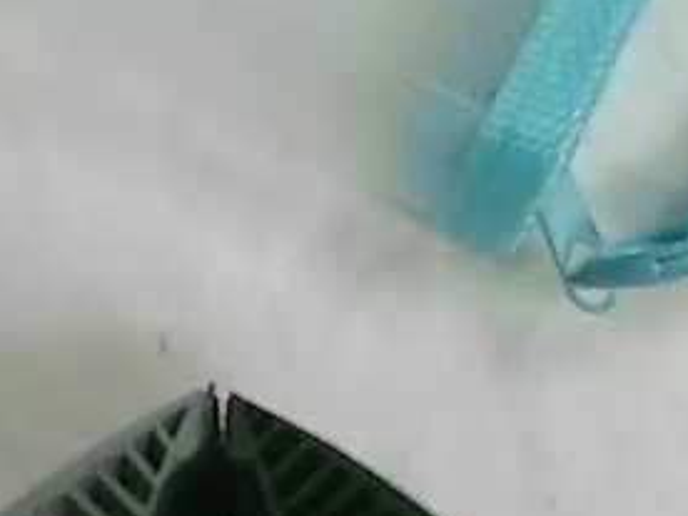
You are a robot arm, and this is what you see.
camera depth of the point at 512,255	17.0cm
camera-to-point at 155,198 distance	17.2cm
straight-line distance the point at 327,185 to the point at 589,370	4.6cm
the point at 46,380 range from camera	17.0cm
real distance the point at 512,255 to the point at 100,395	6.4cm
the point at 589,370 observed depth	16.8cm
